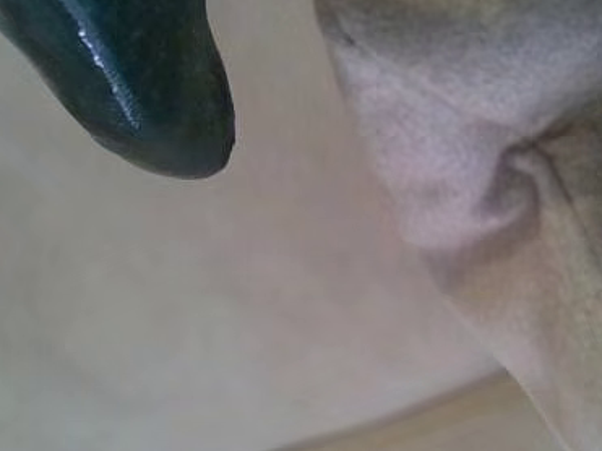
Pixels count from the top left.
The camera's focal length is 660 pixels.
Between the spot at pixel 109,127 and the pillow at pixel 539,197, the one closer to the camera is the spot at pixel 109,127.
The estimated depth of the spot at pixel 482,125 from the camera is 3.6 in.
The camera sees the spot at pixel 479,244 at a depth of 4.5 in.
